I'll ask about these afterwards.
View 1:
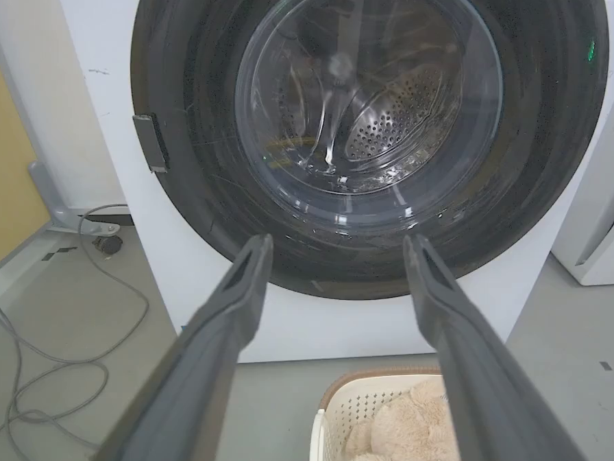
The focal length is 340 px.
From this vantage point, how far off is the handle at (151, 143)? around 36.9 cm
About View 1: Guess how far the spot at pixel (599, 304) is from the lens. around 73.5 cm
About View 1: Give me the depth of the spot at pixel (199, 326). around 7.8 cm
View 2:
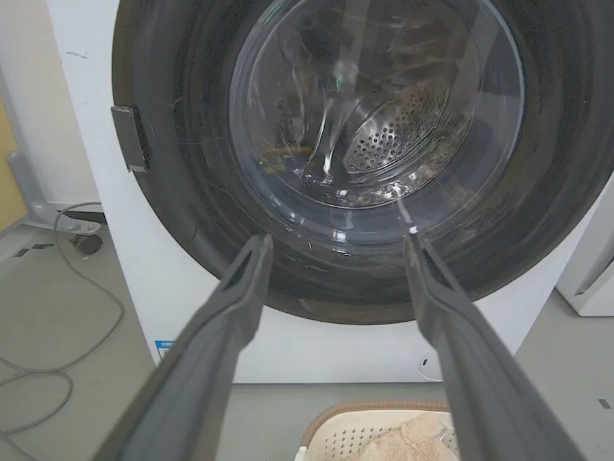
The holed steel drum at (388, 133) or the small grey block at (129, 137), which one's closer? the small grey block
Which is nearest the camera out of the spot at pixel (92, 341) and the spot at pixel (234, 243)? the spot at pixel (234, 243)
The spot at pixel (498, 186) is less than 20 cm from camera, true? no
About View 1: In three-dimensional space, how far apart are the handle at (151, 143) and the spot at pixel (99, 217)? around 85.2 cm
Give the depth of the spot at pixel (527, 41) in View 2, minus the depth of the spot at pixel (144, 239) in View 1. -20.0 cm
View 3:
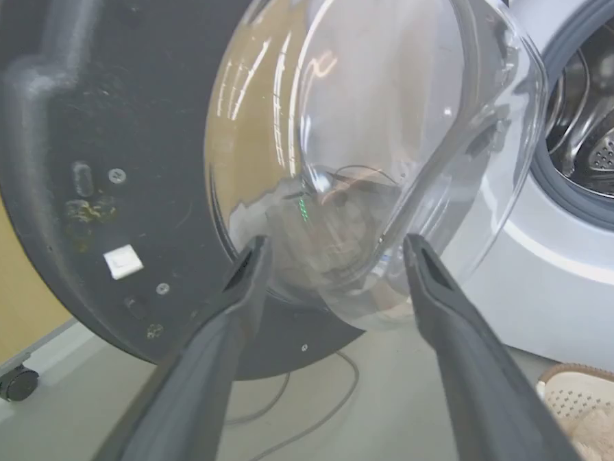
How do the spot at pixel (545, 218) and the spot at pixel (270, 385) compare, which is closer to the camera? the spot at pixel (545, 218)
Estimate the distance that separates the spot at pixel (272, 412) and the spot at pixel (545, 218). around 56.7 cm
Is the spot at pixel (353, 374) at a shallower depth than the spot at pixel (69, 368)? yes
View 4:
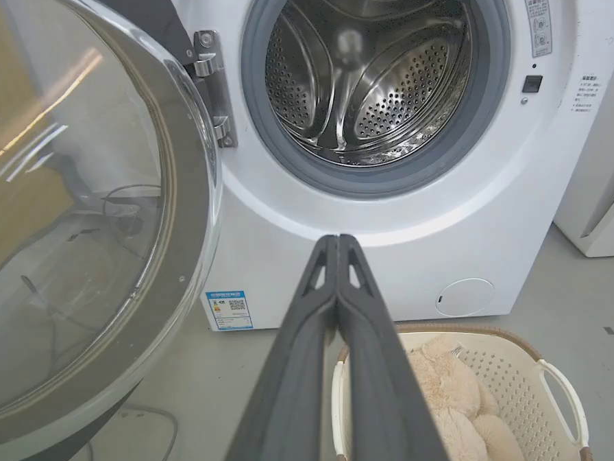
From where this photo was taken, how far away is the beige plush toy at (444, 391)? around 45.3 cm
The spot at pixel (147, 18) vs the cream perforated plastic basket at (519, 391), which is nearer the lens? the spot at pixel (147, 18)
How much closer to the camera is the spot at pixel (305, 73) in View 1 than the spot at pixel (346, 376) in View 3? 25.5 cm
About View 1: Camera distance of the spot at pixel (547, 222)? around 45.6 cm
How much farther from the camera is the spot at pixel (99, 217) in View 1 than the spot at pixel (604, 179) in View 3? 38.5 cm
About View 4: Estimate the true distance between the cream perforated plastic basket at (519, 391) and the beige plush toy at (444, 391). around 13.2 cm
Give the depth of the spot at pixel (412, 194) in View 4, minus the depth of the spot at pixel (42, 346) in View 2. -20.1 cm
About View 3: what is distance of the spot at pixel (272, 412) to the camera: around 61.2 cm
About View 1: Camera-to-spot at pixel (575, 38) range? around 28.4 cm
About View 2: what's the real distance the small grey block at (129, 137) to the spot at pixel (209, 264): around 15.9 cm
